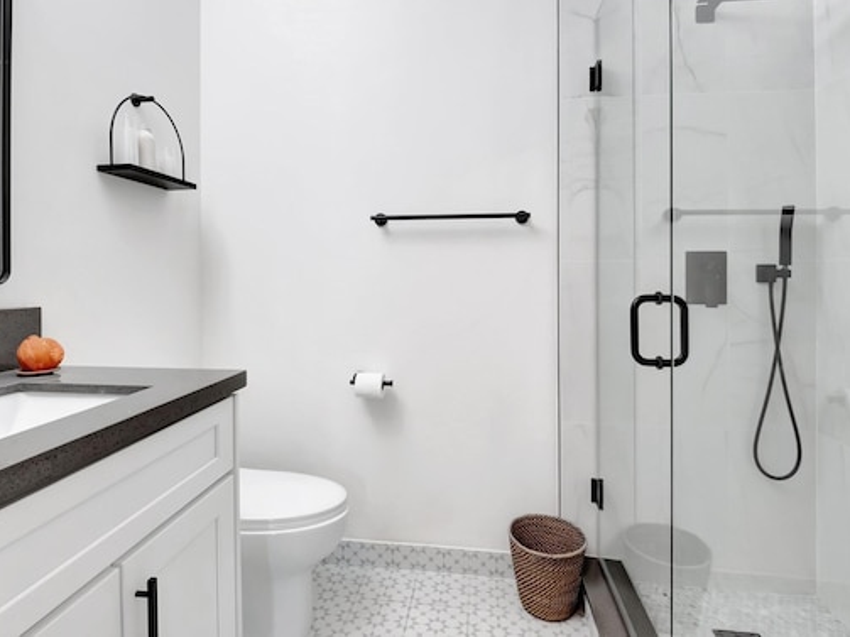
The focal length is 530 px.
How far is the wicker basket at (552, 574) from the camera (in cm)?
162.4
